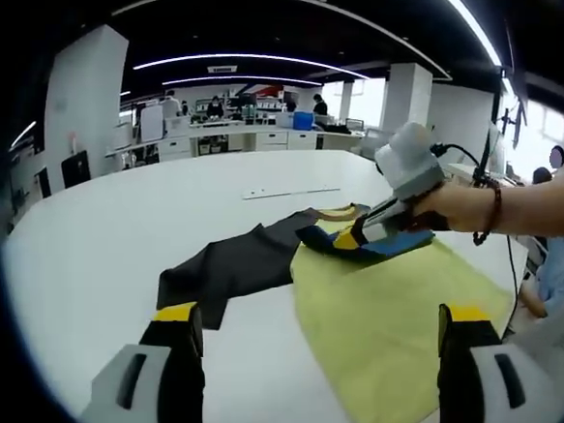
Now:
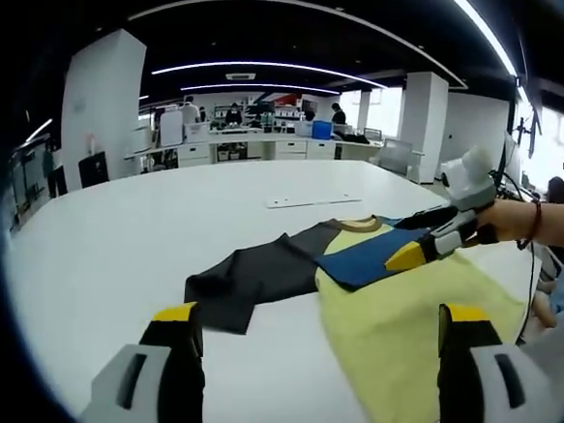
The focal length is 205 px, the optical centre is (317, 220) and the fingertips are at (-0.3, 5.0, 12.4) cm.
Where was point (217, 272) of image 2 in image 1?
[190, 266]
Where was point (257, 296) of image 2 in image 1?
[231, 290]
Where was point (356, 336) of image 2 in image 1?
[333, 328]
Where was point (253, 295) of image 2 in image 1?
[227, 289]
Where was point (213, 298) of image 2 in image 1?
[185, 293]
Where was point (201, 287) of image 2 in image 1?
[174, 281]
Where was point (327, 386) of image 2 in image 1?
[303, 382]
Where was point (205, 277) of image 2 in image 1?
[178, 271]
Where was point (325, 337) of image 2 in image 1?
[300, 330]
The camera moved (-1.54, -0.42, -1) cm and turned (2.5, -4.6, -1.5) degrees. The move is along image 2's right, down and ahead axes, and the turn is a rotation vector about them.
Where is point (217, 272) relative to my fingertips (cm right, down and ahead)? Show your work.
Match in image 1: (190, 266)
Lens distortion: too large to triangulate
Depth ≈ 28.3 cm
Right of the camera ≈ -15.6 cm
Down from the camera ≈ 8.1 cm
From the fingertips = (right, down, depth) - fingertips = (-15.6, 8.1, 28.3) - (-0.3, 5.0, 12.4) = (-15.3, 3.1, 15.9) cm
Between the fingers? no
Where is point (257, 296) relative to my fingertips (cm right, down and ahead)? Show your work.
Match in image 1: (231, 290)
Lens distortion: too large to triangulate
Depth ≈ 25.7 cm
Right of the camera ≈ -8.2 cm
Down from the camera ≈ 10.4 cm
From the fingertips = (right, down, depth) - fingertips = (-8.2, 10.4, 25.7) - (-0.3, 5.0, 12.4) = (-7.9, 5.4, 13.3) cm
Between the fingers? no
